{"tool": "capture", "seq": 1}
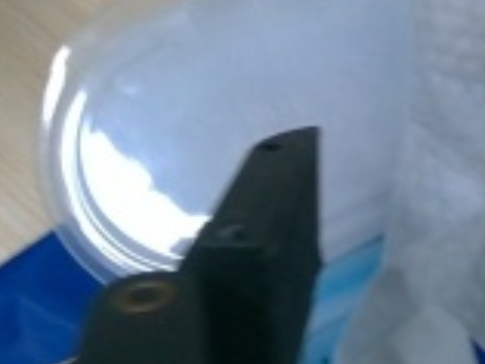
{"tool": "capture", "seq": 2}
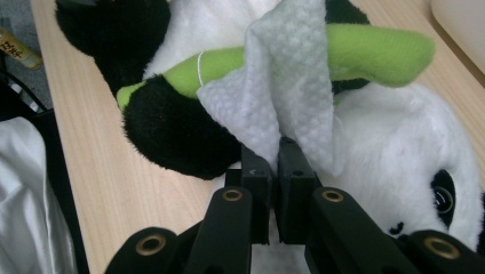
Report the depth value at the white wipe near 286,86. 8.6 centimeters
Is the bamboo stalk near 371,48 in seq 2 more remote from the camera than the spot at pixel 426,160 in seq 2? no
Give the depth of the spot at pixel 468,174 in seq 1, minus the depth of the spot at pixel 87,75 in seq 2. -12.7 centimeters
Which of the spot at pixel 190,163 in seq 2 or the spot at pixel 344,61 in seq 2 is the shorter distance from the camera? the spot at pixel 344,61 in seq 2
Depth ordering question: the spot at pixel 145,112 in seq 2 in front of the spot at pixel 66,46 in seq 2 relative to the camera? yes
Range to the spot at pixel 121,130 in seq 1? 13.3 centimeters
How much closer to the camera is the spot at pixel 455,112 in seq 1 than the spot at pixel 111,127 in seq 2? 10.9 centimeters
